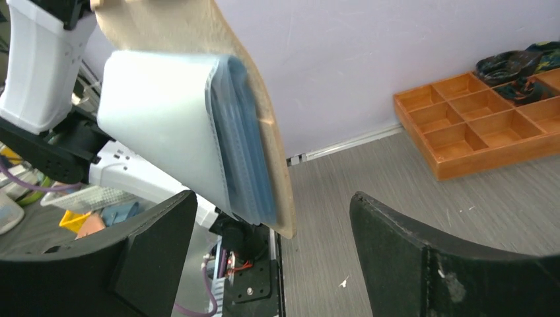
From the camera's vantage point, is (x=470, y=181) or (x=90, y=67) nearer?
(x=470, y=181)

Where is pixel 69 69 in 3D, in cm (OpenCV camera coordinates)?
(-23.6, -10.6, 32.2)

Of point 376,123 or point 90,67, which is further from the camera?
point 376,123

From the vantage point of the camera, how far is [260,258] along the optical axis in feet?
1.714

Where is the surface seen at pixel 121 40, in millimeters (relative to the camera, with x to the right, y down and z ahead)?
(-70, -55, 127)

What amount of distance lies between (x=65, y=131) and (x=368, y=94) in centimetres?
61.3

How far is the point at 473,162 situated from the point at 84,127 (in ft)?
2.053

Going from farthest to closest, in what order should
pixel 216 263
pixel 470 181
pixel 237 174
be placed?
pixel 216 263 → pixel 470 181 → pixel 237 174

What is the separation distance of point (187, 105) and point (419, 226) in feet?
0.287

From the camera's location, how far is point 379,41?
2.031 ft

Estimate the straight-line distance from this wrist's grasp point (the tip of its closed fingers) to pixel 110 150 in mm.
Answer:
354

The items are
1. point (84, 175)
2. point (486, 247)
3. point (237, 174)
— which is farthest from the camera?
point (84, 175)

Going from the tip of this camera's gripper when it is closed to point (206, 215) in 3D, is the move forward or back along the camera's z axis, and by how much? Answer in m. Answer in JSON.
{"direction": "forward", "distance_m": 0.291}

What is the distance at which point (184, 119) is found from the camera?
3.92 inches

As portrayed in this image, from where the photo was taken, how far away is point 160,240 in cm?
10.5

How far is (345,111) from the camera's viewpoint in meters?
0.723

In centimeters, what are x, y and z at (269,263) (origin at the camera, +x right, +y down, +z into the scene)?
(-1.3, 18.2, 51.0)

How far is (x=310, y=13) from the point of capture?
1.903 ft

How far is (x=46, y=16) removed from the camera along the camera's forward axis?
264 mm

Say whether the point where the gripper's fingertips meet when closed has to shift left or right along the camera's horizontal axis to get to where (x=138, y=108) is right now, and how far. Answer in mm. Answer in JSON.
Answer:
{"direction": "left", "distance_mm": 54}

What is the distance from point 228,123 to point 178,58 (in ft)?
0.109

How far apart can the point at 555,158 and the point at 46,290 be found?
2.181 ft

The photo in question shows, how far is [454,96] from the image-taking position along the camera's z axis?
2.169 ft

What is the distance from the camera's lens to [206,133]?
0.314 ft

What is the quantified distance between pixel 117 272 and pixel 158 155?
5.7cm

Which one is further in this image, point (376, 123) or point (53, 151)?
point (376, 123)

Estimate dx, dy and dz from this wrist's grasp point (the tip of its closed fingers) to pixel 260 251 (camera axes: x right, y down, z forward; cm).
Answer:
(-2.6, 14.5, 37.1)
